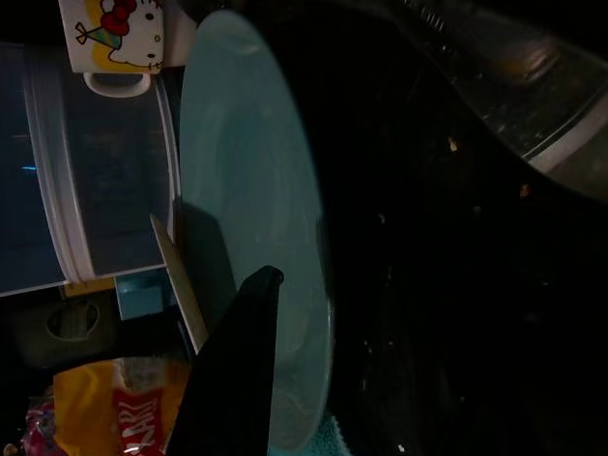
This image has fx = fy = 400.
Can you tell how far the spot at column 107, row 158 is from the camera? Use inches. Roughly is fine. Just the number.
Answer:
13
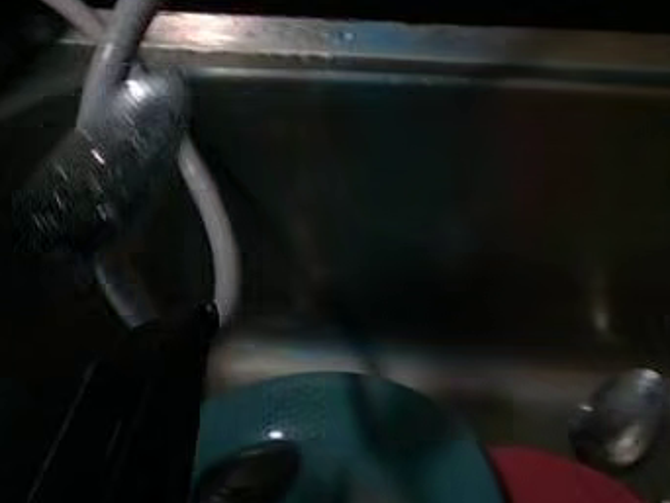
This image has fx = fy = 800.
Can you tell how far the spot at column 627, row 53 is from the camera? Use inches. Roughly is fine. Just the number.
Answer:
14
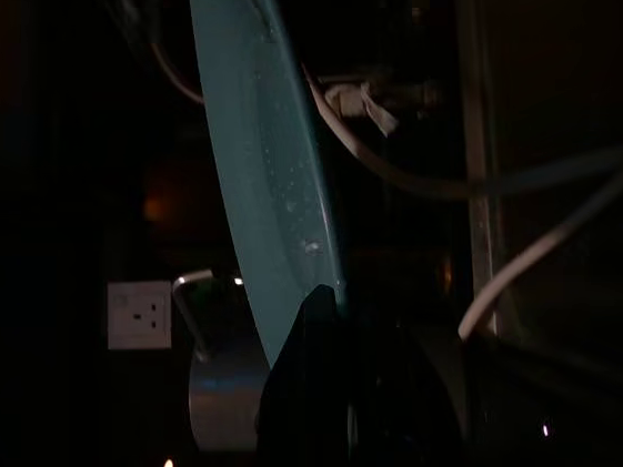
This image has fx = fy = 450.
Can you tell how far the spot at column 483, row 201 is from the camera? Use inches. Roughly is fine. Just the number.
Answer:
17
